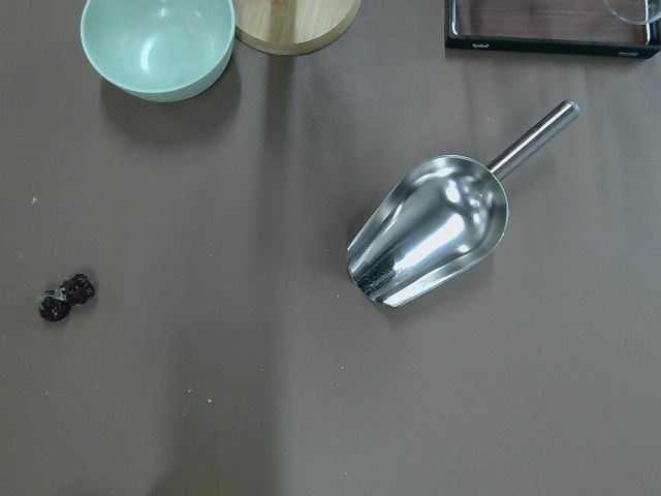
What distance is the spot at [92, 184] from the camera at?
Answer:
approx. 44.7 cm
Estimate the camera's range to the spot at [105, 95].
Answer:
approx. 46.3 cm
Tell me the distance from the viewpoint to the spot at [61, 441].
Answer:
approx. 40.6 cm
